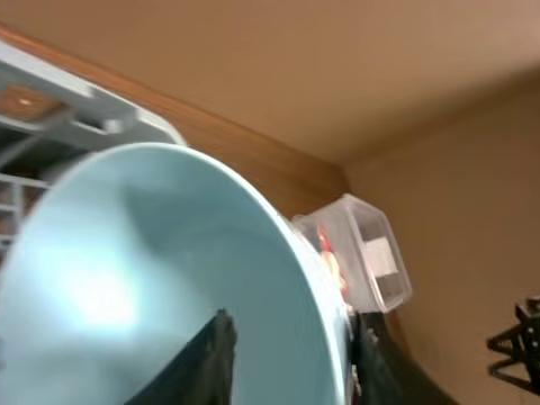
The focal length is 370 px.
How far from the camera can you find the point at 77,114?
188mm

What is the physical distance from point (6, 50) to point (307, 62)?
1.168 ft

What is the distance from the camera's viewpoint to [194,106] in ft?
1.523

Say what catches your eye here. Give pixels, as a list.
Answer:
- bowl [137, 281]

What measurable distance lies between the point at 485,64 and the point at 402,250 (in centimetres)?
52.2

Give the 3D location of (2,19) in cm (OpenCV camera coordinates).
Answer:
(-19.0, -13.0, 27.2)

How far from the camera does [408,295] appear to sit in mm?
720

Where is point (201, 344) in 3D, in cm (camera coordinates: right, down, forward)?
(-1.4, 2.9, 7.5)

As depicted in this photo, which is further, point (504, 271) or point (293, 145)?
point (504, 271)

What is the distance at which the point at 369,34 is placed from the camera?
433mm

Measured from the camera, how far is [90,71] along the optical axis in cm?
33.3

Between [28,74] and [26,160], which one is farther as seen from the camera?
[26,160]

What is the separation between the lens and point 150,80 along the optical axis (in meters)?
0.389

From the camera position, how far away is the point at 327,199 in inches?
32.23

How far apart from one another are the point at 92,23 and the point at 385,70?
402mm

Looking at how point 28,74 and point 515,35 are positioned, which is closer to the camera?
point 28,74

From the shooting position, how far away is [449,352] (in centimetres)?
92.0

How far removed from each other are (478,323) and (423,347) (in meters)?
0.158
